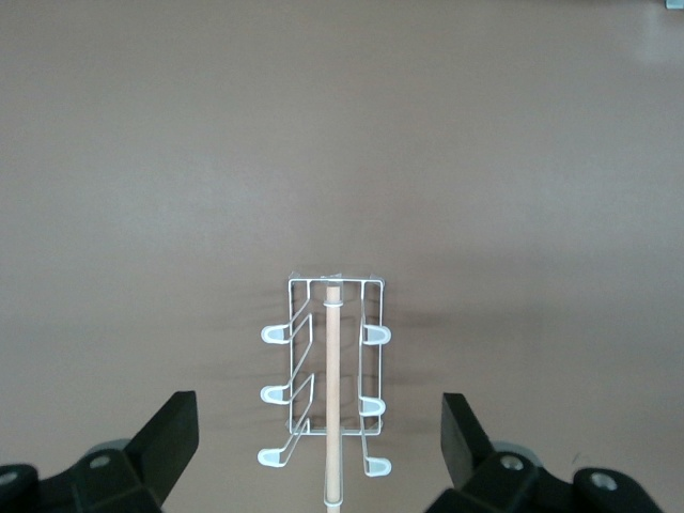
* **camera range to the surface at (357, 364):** 60.3 centimetres
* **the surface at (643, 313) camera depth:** 59.2 centimetres
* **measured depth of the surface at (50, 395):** 60.9 centimetres
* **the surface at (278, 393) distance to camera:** 45.0 centimetres
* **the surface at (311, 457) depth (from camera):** 61.4 centimetres
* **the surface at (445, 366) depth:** 60.1 centimetres
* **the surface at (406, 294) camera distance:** 59.4 centimetres
